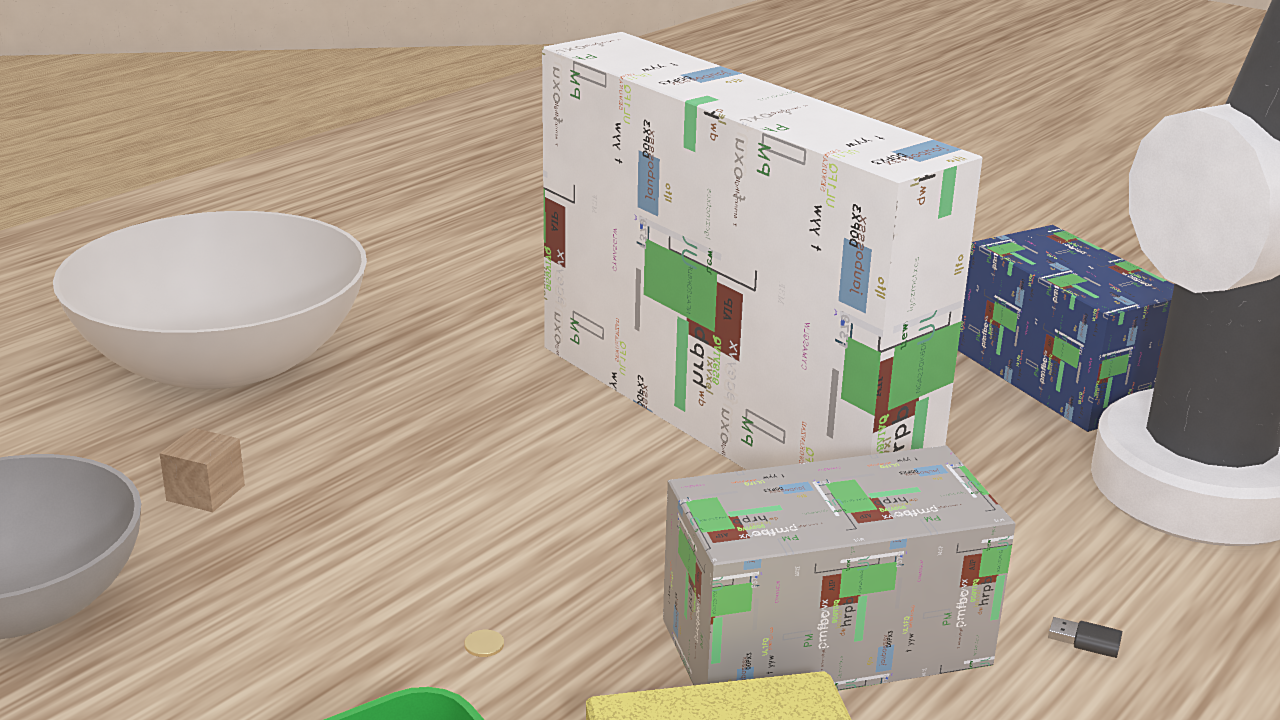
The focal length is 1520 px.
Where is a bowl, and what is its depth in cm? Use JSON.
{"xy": [212, 293], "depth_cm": 99.2}
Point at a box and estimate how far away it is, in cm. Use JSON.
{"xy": [1063, 320], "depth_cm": 88.4}
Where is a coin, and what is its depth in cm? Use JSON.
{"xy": [484, 643], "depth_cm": 69.5}
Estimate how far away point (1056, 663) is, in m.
0.694
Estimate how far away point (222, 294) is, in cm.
99.3
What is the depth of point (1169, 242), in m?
0.751
